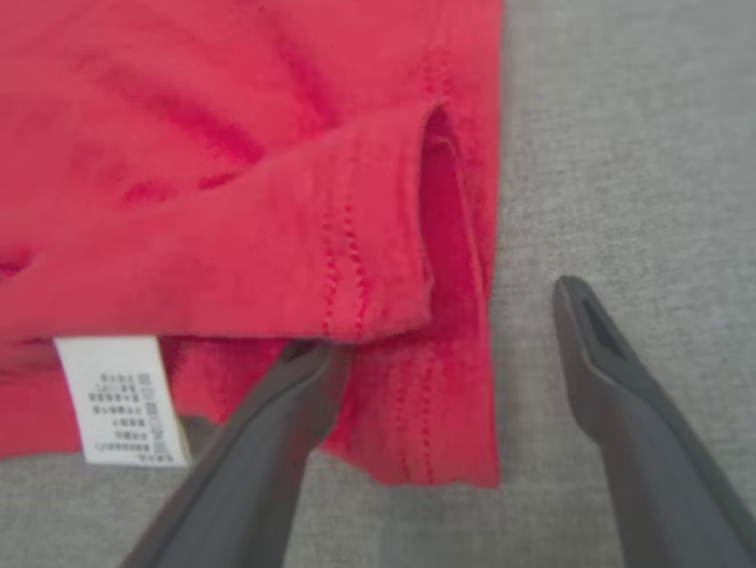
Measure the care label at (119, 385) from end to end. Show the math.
Real size ≈ 2.7 cm
Edges: (107, 337), (141, 467)
Size in the image = √((141 − 107)² + (467 − 337)²) = 134 px
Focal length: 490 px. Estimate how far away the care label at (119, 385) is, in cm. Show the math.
Depth = focal length × real size / size in the image = 490 × 2.7 / 134 = 9.9 cm
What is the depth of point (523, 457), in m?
0.099
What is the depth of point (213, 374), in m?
0.100
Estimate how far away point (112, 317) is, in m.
0.099
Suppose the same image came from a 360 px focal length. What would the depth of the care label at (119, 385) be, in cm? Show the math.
Depth = focal length × real size / size in the image = 360 × 2.7 / 134 = 7.3 cm
